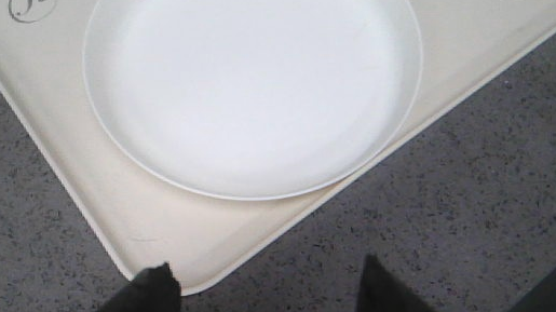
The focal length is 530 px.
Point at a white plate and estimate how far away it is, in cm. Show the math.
Position in the image: (251, 75)
Edge pixels: (84, 75), (419, 75)
Apparent span = 419 - 84 = 335 px
True span ≈ 18.4 cm
Distance from the camera = focal length * true span / apparent span = 530 * 18.4 / 335 = 29.1 cm
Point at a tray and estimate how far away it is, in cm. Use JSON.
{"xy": [21, 4], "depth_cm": 33.2}
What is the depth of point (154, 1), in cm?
32.6
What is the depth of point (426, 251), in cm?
27.2
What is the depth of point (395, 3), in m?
0.310
